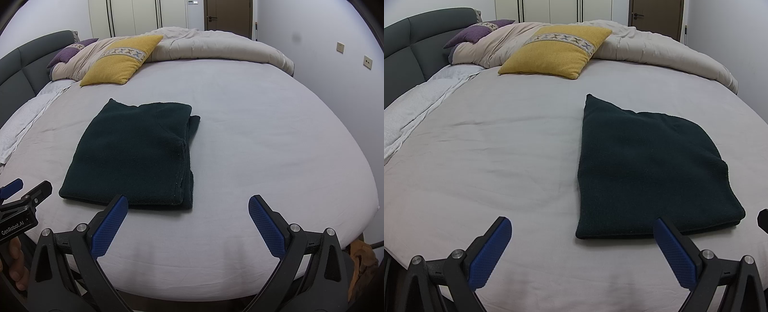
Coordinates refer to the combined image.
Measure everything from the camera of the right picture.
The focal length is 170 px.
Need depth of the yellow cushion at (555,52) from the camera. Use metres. 0.603 m
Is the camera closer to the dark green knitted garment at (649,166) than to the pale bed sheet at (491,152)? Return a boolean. true
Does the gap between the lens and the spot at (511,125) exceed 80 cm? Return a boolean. false
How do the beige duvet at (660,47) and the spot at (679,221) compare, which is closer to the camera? the spot at (679,221)
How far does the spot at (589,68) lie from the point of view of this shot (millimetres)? 678 mm
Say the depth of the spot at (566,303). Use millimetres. 125 mm
